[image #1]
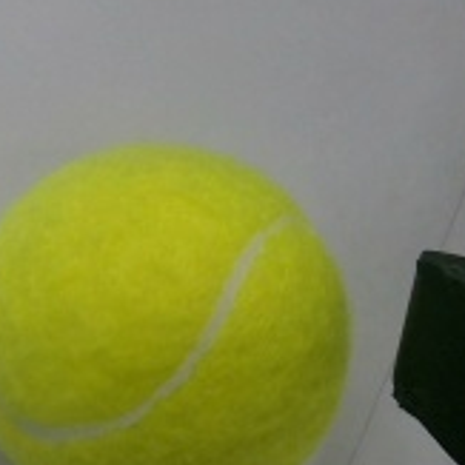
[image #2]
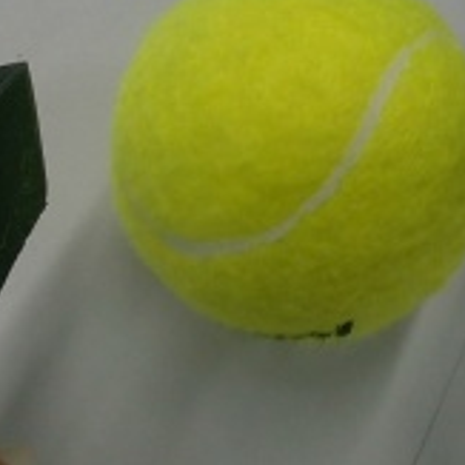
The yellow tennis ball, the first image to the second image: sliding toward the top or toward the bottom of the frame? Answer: Toward the top
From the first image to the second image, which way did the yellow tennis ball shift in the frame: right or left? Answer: Right
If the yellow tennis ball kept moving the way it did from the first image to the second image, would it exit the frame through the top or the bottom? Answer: The top
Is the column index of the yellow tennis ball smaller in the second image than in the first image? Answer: No
